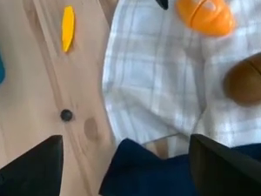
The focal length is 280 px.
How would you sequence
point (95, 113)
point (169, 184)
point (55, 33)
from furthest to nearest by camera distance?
1. point (55, 33)
2. point (95, 113)
3. point (169, 184)

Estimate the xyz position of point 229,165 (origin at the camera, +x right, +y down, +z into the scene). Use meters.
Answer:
(0.027, 0.018, 0.081)

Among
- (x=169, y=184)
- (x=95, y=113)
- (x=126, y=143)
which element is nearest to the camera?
(x=169, y=184)

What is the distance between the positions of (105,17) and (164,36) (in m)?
0.084

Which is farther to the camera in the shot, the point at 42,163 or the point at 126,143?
the point at 126,143

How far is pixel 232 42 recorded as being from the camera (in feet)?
1.114

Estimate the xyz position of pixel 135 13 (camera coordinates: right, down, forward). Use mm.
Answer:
(5, -110, 369)

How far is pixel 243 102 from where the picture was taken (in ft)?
1.009

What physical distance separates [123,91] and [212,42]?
0.119m

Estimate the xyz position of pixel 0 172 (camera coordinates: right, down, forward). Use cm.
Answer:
(-3.4, 1.9, 7.0)

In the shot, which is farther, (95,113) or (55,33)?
(55,33)

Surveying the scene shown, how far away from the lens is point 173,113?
0.330 m

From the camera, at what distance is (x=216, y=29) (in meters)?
0.331

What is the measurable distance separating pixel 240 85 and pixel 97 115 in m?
0.165

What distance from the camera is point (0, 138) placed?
0.348m

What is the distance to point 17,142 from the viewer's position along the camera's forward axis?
0.346 m

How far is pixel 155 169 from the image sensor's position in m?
0.290

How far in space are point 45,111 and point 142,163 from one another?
0.141 m

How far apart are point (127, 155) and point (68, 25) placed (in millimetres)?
185

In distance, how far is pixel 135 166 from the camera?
301 millimetres

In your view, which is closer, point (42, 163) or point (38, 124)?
point (42, 163)

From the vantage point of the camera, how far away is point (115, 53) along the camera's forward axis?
1.191 ft

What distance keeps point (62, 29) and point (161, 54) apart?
0.441 ft
